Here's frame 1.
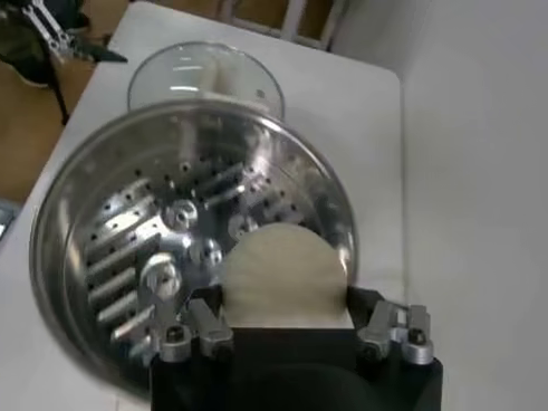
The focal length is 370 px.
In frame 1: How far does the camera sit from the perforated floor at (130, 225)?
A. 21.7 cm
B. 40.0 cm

B.

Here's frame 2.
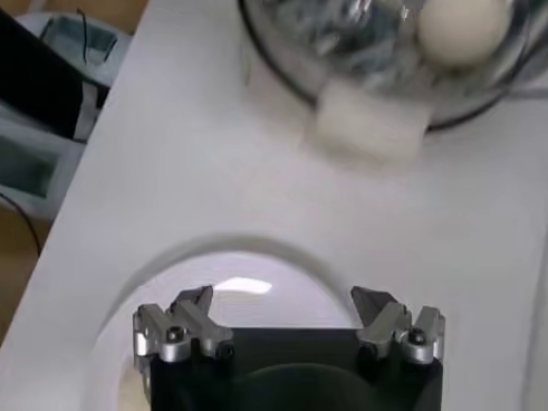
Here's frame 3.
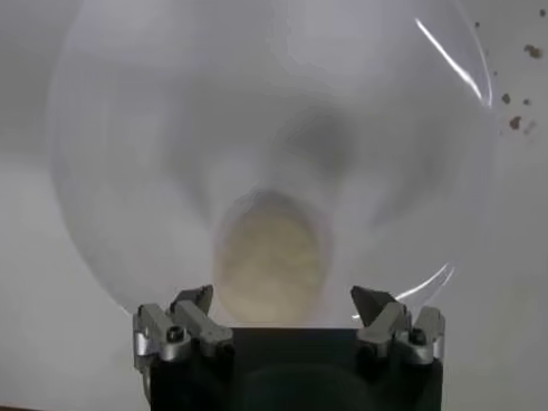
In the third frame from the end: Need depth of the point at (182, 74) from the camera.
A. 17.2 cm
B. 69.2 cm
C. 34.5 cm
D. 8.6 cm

B.

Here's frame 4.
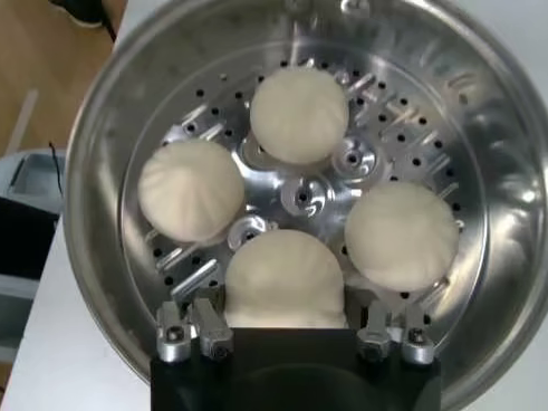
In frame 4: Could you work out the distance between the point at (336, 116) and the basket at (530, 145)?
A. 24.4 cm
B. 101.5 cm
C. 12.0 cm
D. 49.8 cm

C.

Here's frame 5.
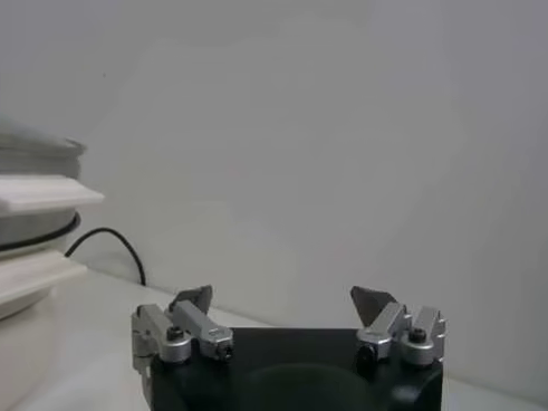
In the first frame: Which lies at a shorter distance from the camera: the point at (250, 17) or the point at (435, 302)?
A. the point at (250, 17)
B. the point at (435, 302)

B.

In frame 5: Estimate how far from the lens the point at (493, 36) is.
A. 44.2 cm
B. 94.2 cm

A.

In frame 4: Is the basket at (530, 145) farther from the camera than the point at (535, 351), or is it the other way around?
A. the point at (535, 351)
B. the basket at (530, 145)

A.

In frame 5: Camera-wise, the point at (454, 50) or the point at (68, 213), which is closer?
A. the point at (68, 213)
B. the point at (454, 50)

A.

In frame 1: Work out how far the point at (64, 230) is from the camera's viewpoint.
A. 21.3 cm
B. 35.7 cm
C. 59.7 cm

B.

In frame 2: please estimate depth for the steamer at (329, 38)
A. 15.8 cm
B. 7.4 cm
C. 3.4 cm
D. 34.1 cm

D.

